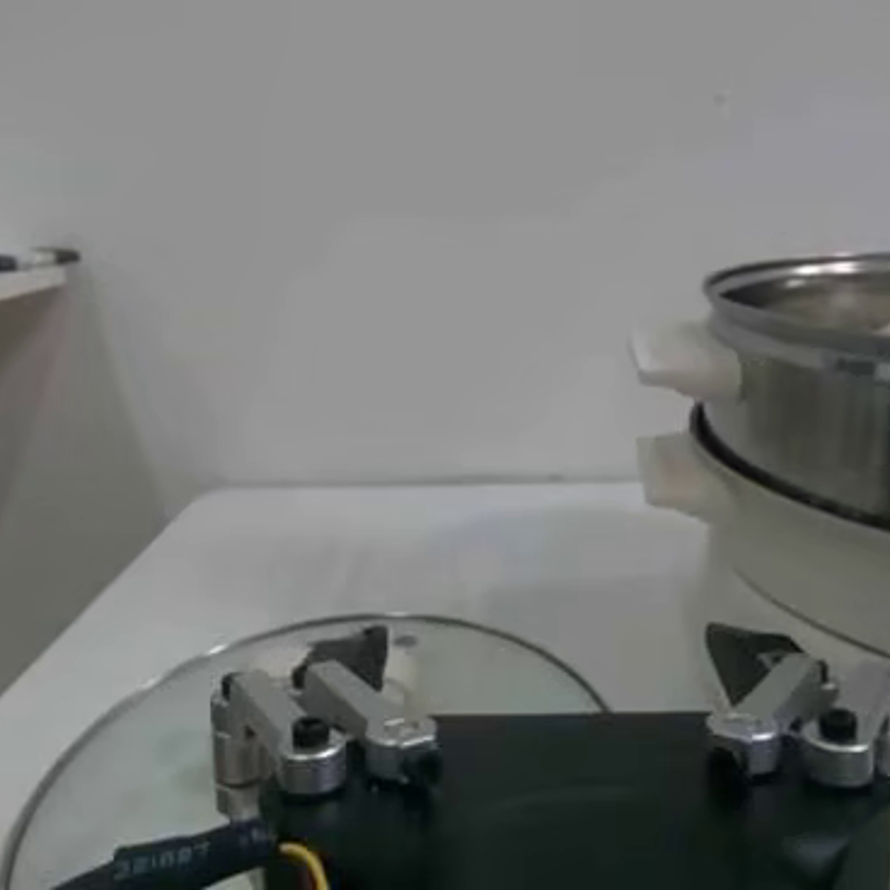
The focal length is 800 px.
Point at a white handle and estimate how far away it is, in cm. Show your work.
Location: (685, 363)
Edges: (634, 361), (738, 361)
Size in the image = 738 - 634 = 104 px
True size ≈ 4.6 cm
Distance from the camera = focal length * true size / size in the image = 800 * 4.6 / 104 = 35.4 cm
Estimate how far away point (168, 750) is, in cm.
40.7
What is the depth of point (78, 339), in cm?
69.4
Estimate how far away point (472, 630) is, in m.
0.50
